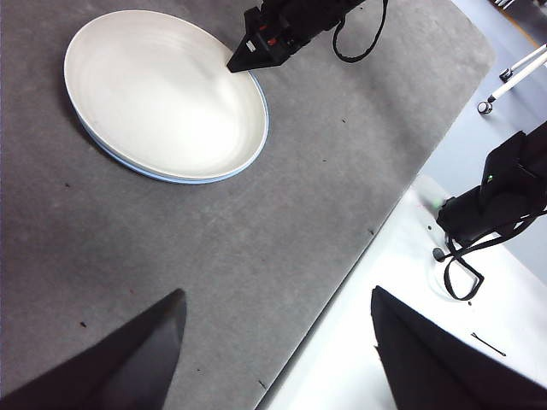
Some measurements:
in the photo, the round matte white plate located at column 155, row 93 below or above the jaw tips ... Above.
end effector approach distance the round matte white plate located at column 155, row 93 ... 0.327 m.
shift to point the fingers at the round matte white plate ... Left by 0.135 m, up by 0.038 m.
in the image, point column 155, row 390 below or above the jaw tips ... Below.
